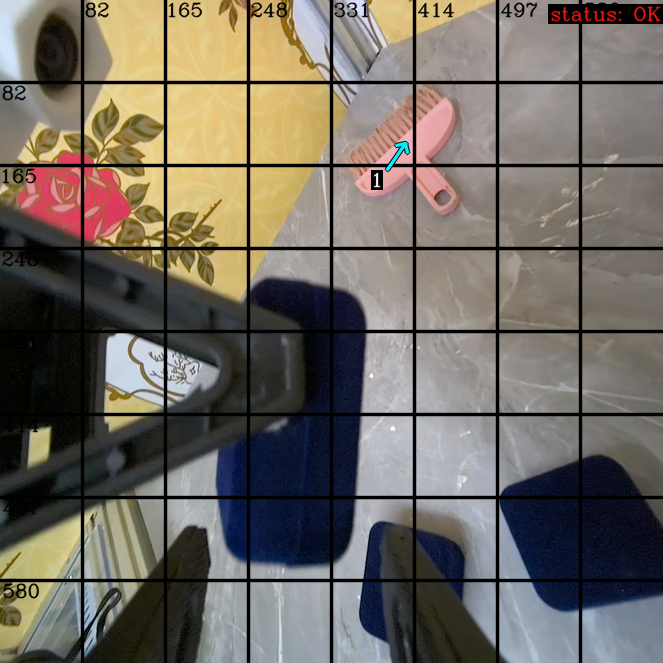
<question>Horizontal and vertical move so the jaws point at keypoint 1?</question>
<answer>12.9 centimetres to the right / 7.8 centimetres up</answer>
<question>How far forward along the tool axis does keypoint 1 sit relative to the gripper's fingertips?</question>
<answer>40.0 centimetres</answer>
